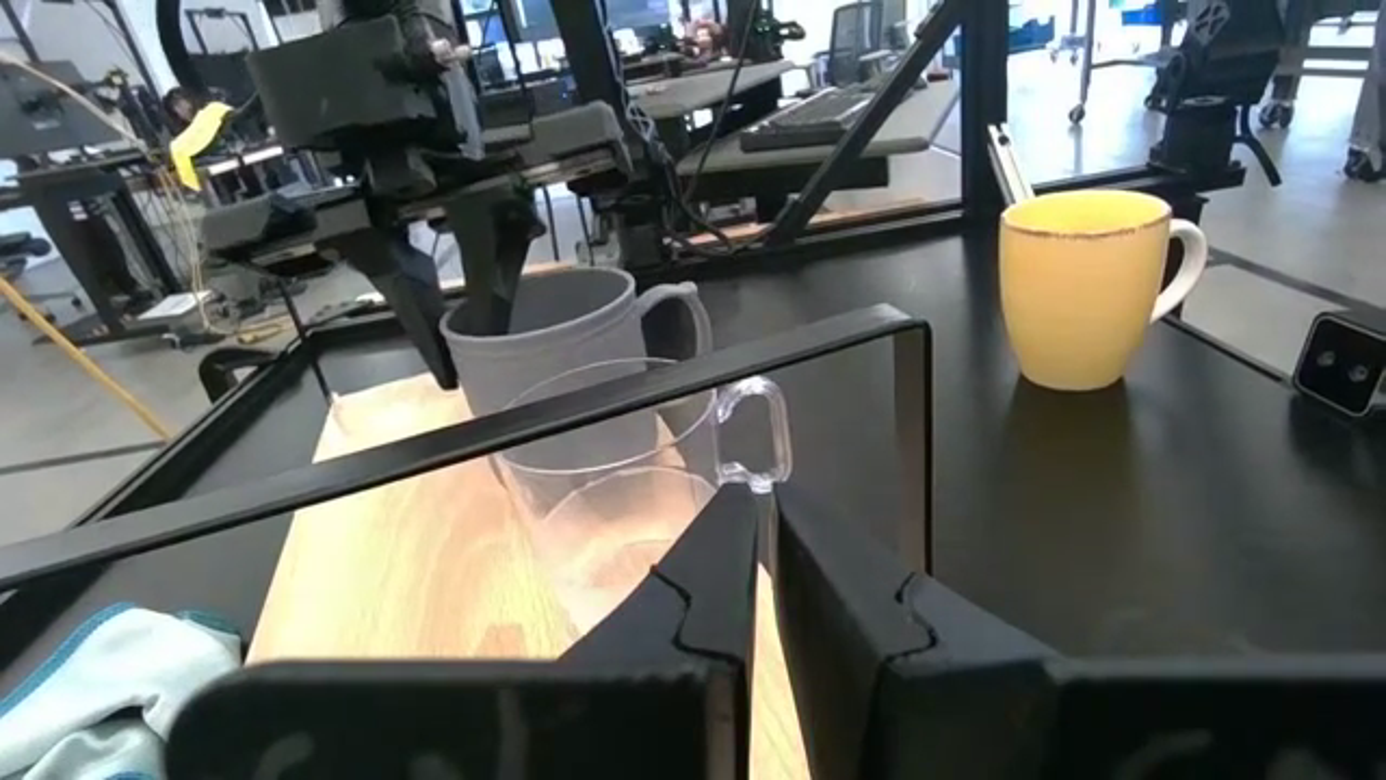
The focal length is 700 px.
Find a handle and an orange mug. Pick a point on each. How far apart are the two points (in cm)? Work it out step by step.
Handle: pixel (1185, 230), depth ≈ 41.0 cm
Orange mug: pixel (1086, 239), depth ≈ 37.3 cm
Gap across the image ≈ 8.1 cm
Depth gap = 41.0 − 37.3 = 3.7 cm
Total distance = √(gap across the image² + depth gap²) = √(8.1² + 3.7²) = 8.9 cm
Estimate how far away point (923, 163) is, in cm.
89.0
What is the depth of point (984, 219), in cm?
74.8
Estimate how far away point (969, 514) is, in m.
0.343
